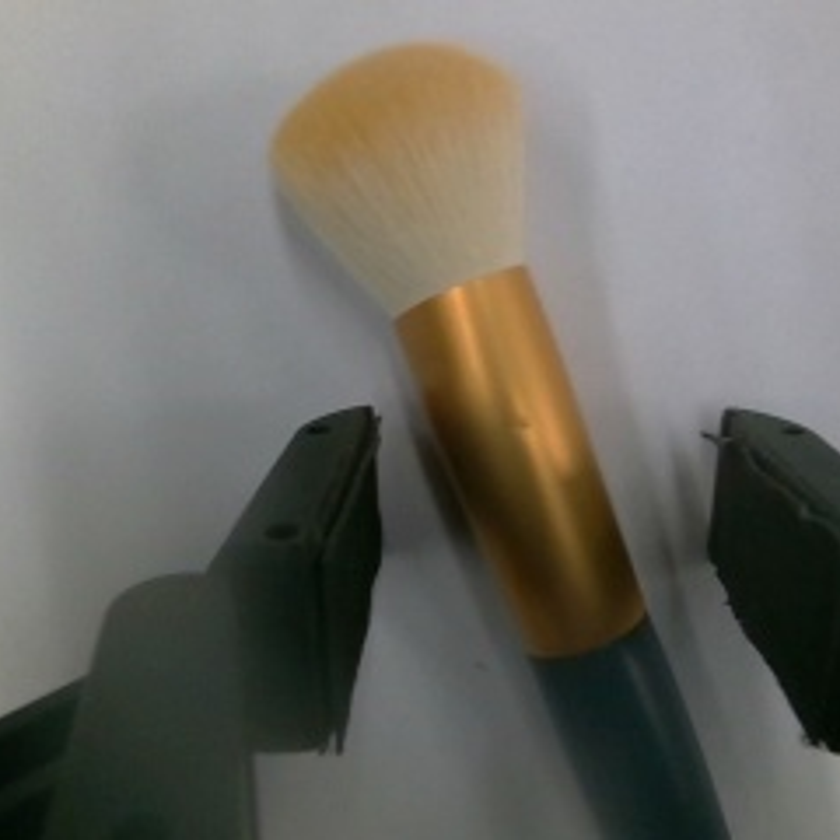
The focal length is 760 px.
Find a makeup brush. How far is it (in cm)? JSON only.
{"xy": [400, 145], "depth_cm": 8.3}
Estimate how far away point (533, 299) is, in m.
0.090
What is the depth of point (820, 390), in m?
0.107
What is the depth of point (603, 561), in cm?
9.2
